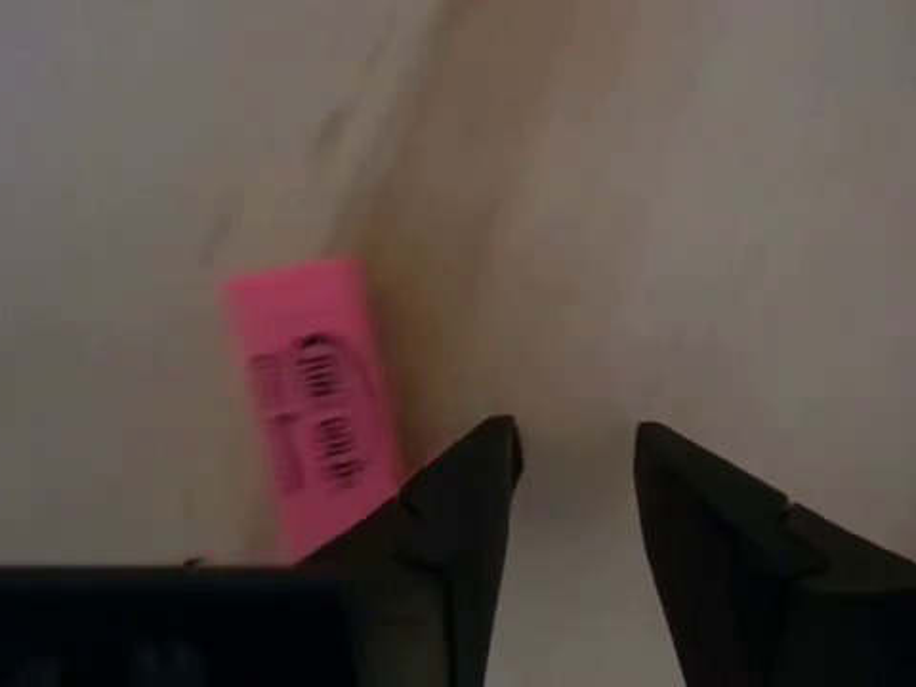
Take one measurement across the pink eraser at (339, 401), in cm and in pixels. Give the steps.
True span ≈ 1.9 cm
Edge pixels: (259, 419), (386, 391)
Span in the image = √((386 − 259)² + (419 − 391)²) = 130 px
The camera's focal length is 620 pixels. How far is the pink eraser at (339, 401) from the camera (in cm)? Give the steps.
Depth = focal length × true span / span in the image = 620 × 1.9 / 130 = 9.1 cm
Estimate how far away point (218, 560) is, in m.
0.093
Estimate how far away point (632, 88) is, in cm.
9.7
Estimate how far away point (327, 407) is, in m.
0.091
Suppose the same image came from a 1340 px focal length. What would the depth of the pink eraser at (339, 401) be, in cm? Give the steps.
Depth = focal length × true span / span in the image = 1340 × 1.9 / 130 = 19.6 cm
